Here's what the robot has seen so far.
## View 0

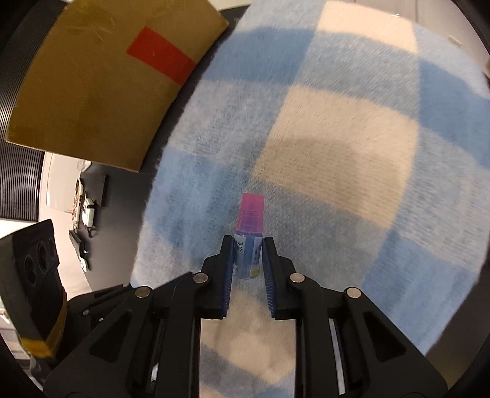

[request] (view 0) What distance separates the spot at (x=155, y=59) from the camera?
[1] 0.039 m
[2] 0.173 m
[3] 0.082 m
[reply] 2
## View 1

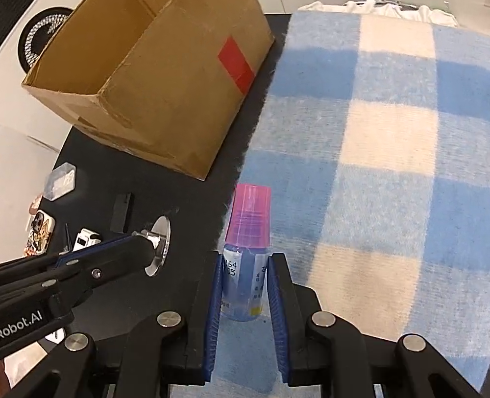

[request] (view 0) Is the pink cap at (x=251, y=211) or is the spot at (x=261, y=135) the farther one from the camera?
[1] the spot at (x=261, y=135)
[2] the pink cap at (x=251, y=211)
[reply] 1
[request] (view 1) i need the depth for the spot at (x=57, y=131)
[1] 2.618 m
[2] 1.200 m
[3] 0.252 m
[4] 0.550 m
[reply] 2
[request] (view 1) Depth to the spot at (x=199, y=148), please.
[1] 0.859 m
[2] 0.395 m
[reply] 2
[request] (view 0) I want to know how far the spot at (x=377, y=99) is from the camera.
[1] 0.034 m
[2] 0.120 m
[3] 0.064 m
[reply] 2
